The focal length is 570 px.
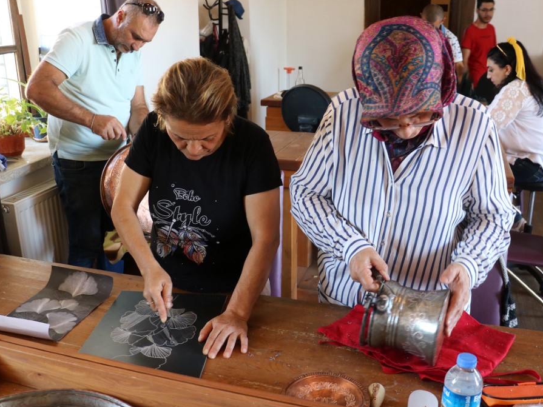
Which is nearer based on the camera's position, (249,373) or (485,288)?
(249,373)

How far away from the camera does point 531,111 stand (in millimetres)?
3391

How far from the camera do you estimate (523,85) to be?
3349 mm

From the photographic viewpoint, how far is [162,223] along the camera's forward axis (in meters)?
1.59

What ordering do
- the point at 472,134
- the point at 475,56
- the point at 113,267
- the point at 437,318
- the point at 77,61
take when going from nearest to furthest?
the point at 437,318, the point at 472,134, the point at 77,61, the point at 113,267, the point at 475,56

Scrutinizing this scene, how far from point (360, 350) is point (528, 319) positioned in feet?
6.73

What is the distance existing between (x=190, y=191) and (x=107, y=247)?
4.45 feet

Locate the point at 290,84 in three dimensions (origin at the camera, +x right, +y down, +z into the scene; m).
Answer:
(0.24, -1.47, 7.01)

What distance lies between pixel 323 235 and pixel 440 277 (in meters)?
0.31

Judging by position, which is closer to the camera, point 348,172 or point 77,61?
point 348,172

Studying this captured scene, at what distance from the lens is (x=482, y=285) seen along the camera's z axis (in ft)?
6.04

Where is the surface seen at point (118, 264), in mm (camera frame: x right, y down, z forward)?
(-807, 320, 2992)

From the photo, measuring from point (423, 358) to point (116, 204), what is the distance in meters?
0.90

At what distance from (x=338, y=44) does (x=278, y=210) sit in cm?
573

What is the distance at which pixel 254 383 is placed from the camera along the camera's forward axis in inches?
46.7

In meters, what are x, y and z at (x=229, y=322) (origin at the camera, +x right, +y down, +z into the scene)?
(-0.10, 0.28, 1.35)

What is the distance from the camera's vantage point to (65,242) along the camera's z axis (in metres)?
3.06

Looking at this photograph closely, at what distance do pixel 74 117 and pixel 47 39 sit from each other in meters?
1.25

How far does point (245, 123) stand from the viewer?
1.53 m

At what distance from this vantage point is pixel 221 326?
1.34m

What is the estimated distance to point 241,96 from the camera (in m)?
5.84

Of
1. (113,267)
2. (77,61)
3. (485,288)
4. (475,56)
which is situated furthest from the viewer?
(475,56)
